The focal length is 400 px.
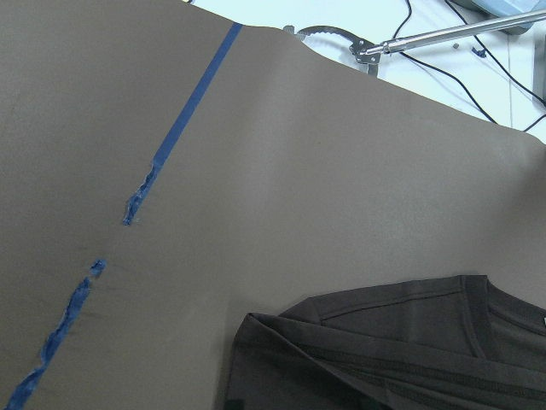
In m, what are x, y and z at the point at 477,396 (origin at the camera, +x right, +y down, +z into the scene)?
(0.149, 0.138, 0.288)

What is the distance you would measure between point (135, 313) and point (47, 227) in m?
0.089

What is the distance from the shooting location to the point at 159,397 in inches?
9.69

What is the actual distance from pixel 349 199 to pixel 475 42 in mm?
534

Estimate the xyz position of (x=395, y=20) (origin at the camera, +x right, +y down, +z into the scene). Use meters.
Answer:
(0.211, -0.322, 0.686)

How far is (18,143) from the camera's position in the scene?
12.05 inches

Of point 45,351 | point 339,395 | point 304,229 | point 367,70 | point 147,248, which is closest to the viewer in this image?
point 45,351

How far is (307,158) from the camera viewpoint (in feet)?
1.181

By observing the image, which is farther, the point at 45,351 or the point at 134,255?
the point at 134,255

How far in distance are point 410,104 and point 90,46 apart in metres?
0.324

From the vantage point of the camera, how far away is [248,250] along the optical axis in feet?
1.002

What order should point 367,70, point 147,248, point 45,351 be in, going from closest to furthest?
point 45,351, point 147,248, point 367,70

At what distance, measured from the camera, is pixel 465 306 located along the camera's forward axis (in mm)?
322

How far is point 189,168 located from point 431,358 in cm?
23.8

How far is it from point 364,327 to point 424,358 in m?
0.049

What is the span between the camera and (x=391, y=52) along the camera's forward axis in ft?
2.001

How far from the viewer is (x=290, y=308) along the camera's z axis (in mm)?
290

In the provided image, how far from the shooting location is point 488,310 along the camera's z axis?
1.067 feet

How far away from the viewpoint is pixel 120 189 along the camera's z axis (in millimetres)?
307

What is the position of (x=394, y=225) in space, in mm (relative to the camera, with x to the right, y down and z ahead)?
(106, 15, 346)

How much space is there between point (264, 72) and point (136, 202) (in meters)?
0.190

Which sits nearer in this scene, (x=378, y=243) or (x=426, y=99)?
(x=378, y=243)

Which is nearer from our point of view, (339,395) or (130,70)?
(339,395)
